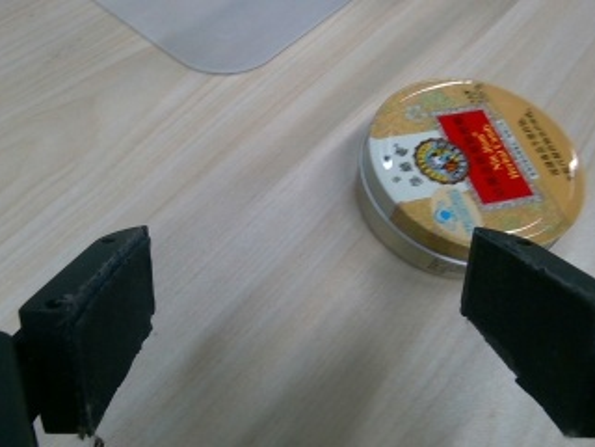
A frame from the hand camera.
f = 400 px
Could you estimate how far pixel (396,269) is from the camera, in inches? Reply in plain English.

Pixel (396,269) appears at a camera distance of 6 inches.

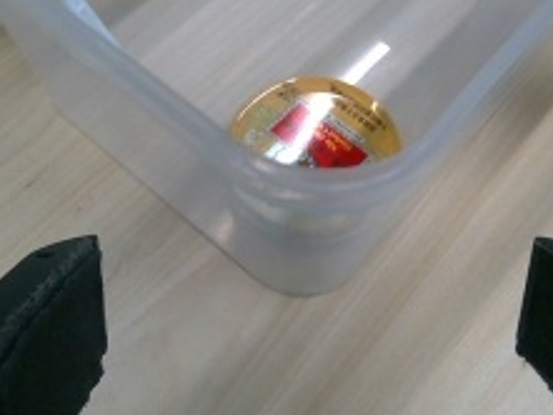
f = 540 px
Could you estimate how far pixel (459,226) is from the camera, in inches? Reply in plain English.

Pixel (459,226) appears at a camera distance of 9 inches.

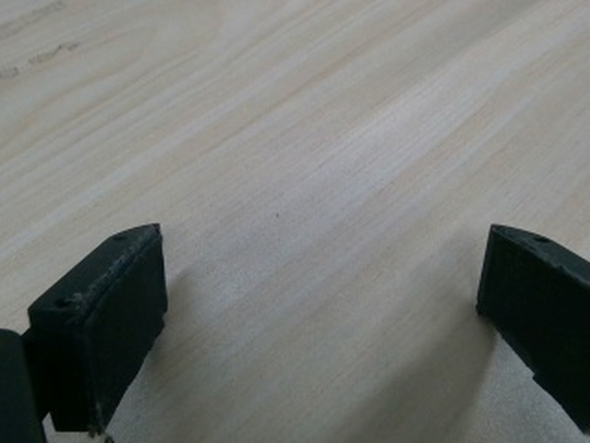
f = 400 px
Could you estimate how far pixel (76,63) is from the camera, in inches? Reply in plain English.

Pixel (76,63) appears at a camera distance of 6 inches.

